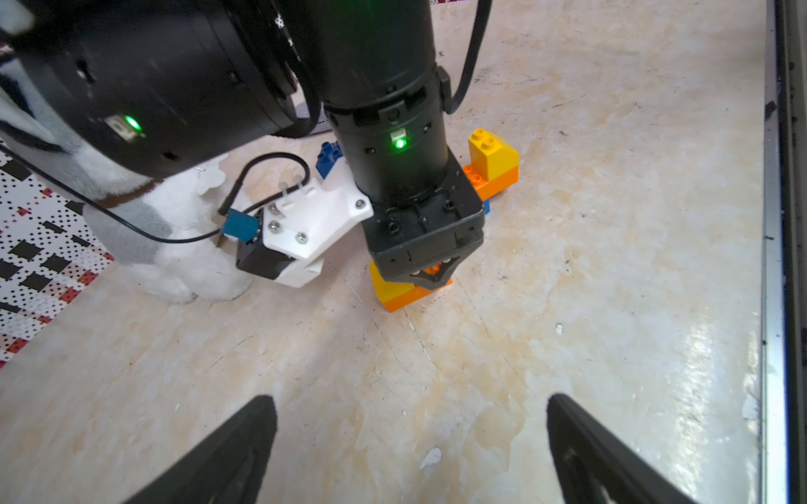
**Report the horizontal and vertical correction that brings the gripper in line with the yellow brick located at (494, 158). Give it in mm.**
74 mm right, 43 mm up

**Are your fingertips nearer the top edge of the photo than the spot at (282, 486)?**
yes

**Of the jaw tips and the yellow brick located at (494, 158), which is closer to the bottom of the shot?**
the jaw tips

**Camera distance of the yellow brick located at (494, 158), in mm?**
roughly 242 mm

